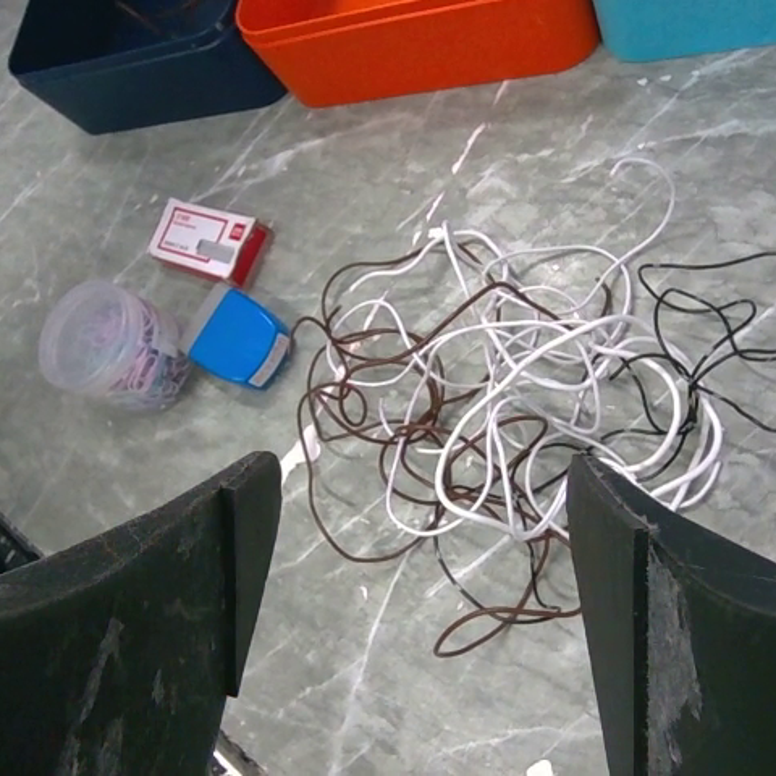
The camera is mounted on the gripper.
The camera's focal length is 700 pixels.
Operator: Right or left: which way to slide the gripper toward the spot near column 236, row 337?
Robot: left
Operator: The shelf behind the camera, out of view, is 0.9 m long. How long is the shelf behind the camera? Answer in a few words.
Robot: 0.9 m
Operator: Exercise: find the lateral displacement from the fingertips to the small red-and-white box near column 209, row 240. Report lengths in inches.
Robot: 5.1 to the left
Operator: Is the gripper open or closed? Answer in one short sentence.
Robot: The gripper is open.
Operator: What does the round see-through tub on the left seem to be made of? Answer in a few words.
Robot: Clear plastic
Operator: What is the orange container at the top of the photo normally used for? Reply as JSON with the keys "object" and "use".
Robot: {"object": "orange container", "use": "holding and storing things"}
